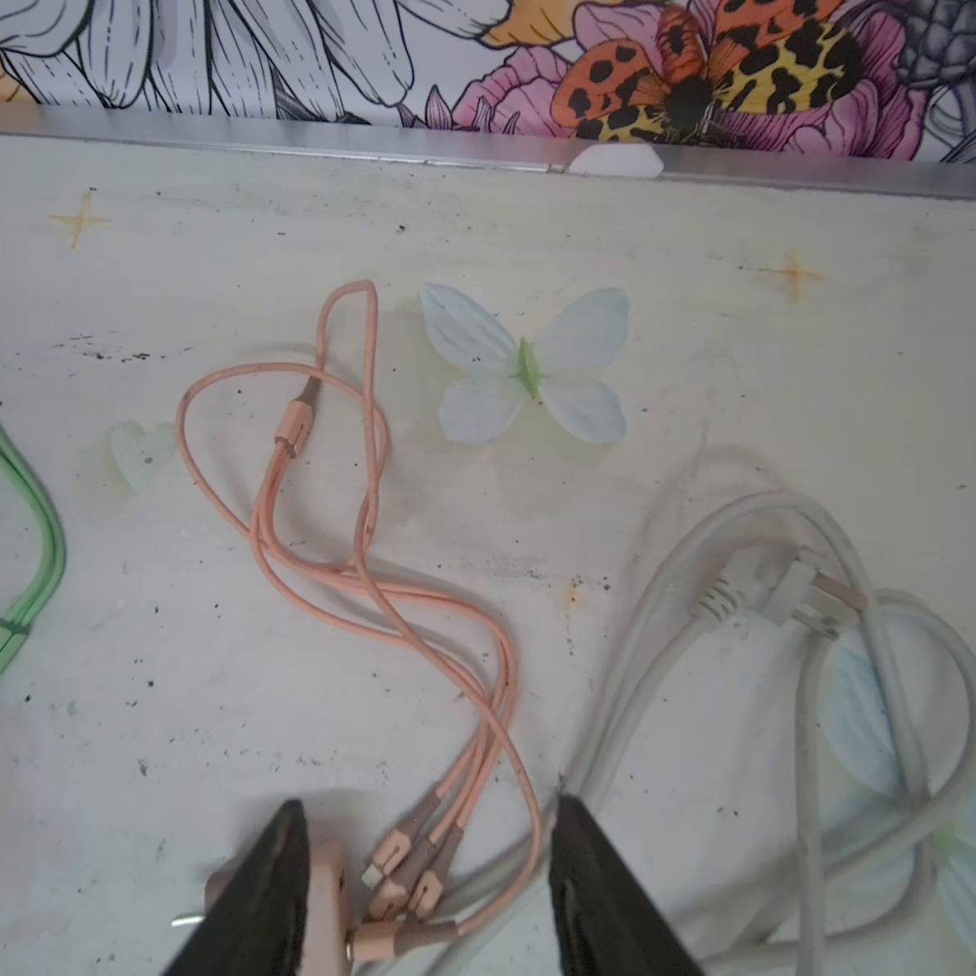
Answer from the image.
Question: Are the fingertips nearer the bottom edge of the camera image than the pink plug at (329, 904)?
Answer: no

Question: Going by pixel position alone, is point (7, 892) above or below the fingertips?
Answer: below

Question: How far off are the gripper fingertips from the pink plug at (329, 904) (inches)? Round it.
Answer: 5 inches

